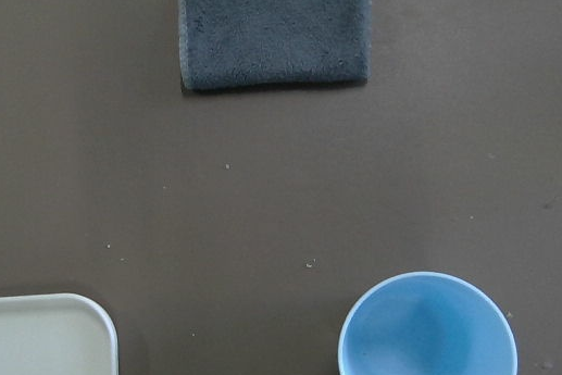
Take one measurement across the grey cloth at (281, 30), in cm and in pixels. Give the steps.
Real size ≈ 12.2 cm
Opposite edges: (179, 30), (369, 30)
Size in the image = 369 - 179 = 190 px
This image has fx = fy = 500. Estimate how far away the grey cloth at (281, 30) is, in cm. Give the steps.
Distance = focal length · real size / size in the image = 500 · 12.2 / 190 = 32.1 cm
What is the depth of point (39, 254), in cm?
34.6
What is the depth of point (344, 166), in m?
0.322
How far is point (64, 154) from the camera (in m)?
0.351
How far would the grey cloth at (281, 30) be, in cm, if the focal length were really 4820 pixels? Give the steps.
Distance = focal length · real size / size in the image = 4820 · 12.2 / 190 = 309.5 cm
